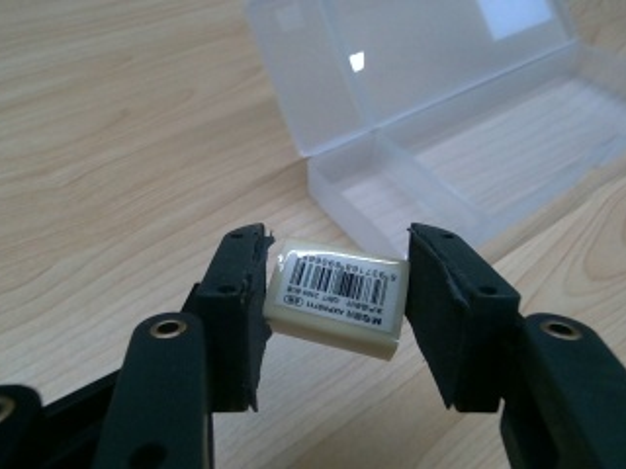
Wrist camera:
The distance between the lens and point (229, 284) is 74 mm.
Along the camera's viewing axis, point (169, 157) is 223 mm out.
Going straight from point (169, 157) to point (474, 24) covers 186 mm.
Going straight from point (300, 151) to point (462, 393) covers 136 mm.
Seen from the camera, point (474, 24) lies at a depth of 243 mm.
